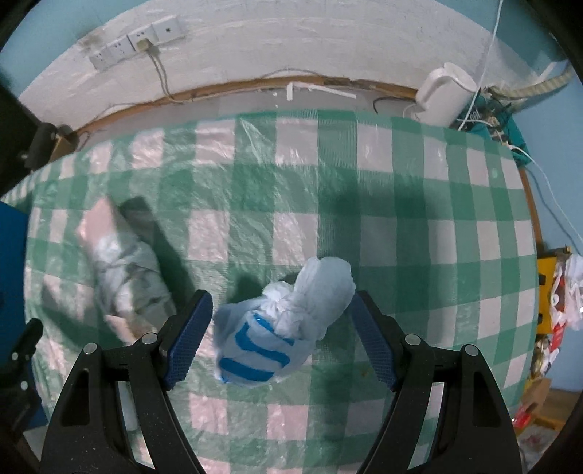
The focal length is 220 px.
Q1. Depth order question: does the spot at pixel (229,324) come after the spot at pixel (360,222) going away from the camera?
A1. no

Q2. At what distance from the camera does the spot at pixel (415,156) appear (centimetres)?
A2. The camera is separated from the spot at pixel (415,156) by 15.0 cm.

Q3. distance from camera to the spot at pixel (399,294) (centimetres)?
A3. Looking through the camera, the spot at pixel (399,294) is about 14.2 cm away.

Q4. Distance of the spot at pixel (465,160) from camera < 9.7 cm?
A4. no

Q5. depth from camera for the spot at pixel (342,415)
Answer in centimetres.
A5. The distance between the lens and the spot at pixel (342,415) is 12.4 cm.

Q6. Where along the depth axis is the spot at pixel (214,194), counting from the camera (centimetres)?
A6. The depth of the spot at pixel (214,194) is 15.2 cm.

